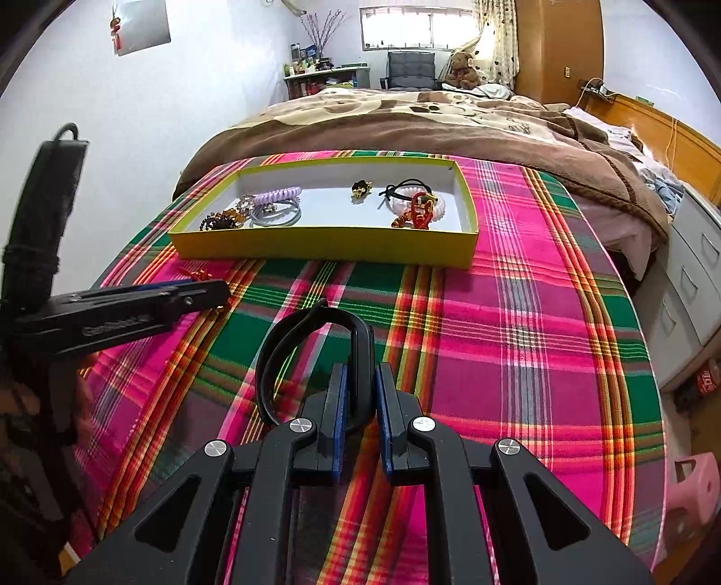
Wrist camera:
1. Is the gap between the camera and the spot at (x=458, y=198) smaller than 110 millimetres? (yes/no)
no
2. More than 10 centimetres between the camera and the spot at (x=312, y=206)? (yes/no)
yes
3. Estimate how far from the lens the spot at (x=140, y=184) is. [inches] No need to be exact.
41 inches
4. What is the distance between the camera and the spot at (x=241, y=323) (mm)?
181 millimetres
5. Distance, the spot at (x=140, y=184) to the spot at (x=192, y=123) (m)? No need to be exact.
0.54 metres
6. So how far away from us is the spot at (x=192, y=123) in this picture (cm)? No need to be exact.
123 centimetres
